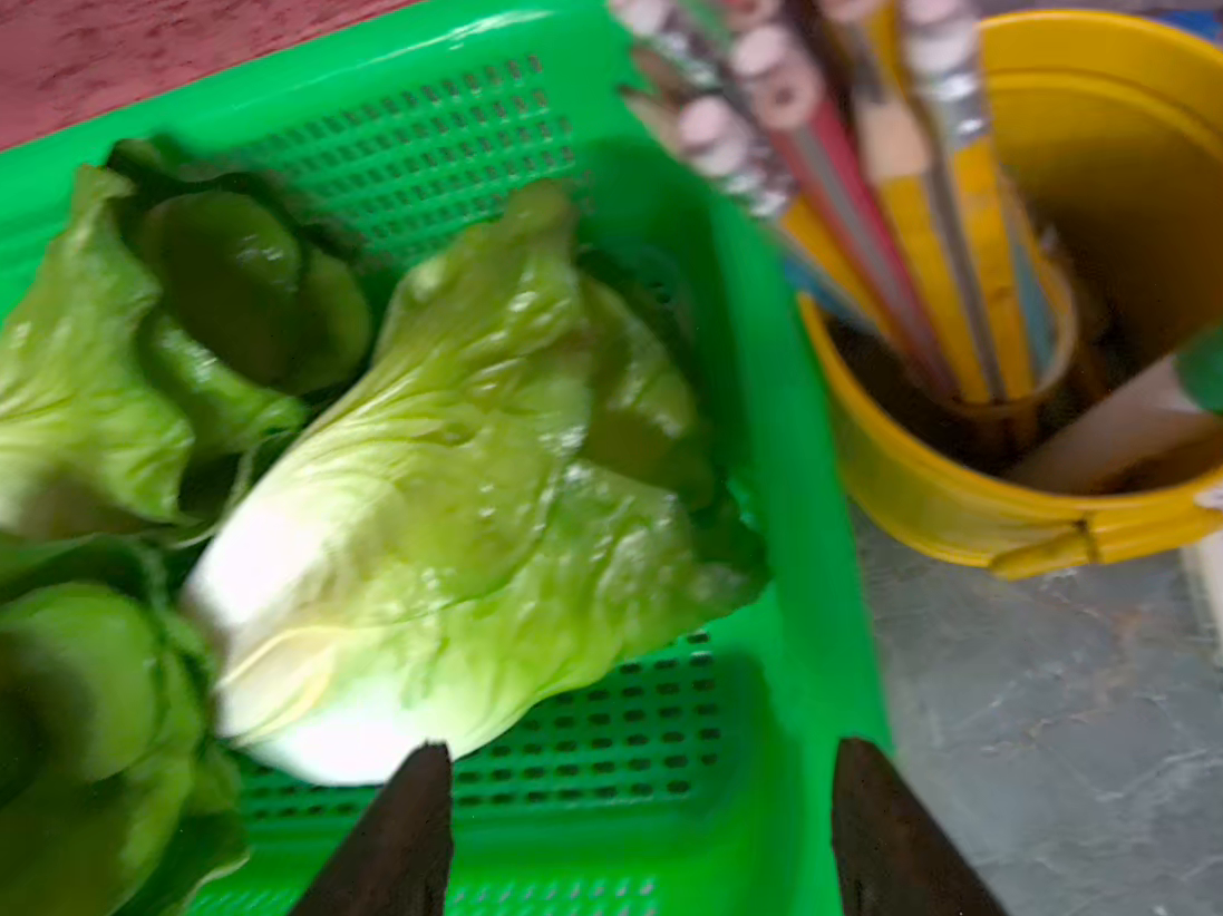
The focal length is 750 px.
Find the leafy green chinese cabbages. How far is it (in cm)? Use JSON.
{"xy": [452, 496], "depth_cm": 17.8}
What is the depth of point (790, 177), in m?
0.092
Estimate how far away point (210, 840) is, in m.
0.204
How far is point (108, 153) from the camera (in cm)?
23.8
